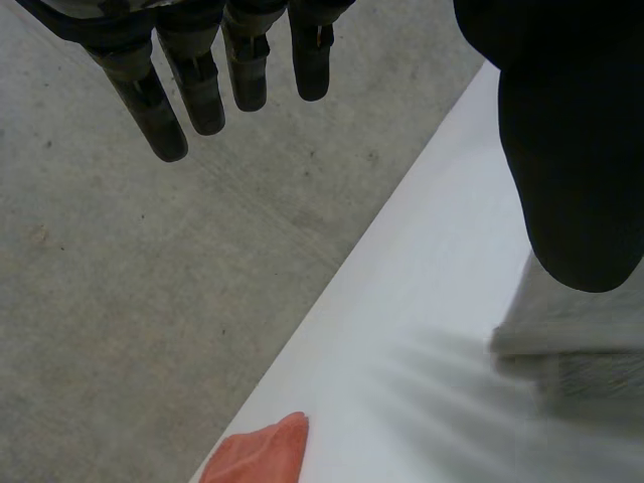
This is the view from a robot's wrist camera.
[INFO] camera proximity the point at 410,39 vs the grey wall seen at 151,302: The grey wall seen at 151,302.
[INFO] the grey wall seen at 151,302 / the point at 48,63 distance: 40.0 centimeters.
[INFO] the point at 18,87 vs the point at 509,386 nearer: The point at 509,386.
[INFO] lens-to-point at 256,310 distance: 68.0 centimeters.
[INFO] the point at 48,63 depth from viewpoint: 60.2 centimeters.
